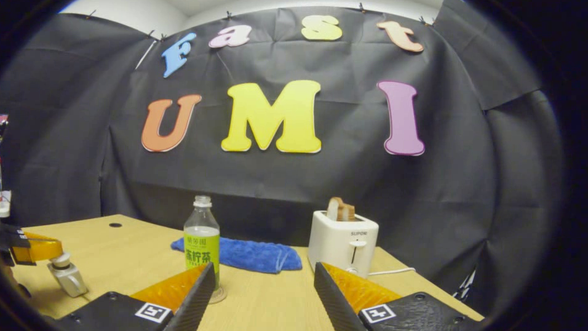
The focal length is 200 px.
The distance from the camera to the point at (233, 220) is 637 mm.
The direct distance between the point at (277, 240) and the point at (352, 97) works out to 625 mm.
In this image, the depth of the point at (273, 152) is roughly 656 mm.
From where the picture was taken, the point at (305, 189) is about 614 mm away.
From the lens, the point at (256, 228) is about 630 mm away.
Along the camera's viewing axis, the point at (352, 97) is 648 mm out.
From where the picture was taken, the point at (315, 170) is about 619 mm away.
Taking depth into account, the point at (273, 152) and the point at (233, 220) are 303 mm apart.
